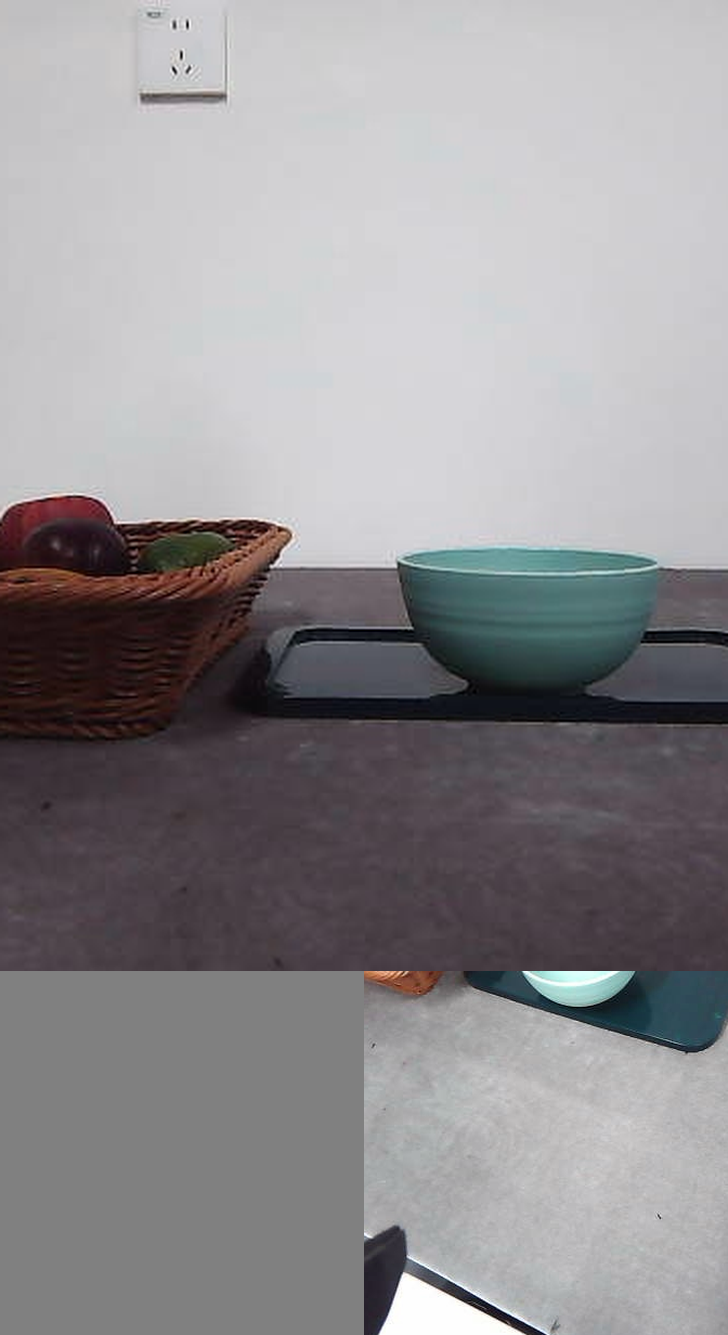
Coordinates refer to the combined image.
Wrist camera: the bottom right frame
fingertips to the plate at x=696, y=973, full move in tool frame pls
Give it in millimeters. Roughly is fine.
104 millimeters right, then 37 millimeters up, then 377 millimeters forward
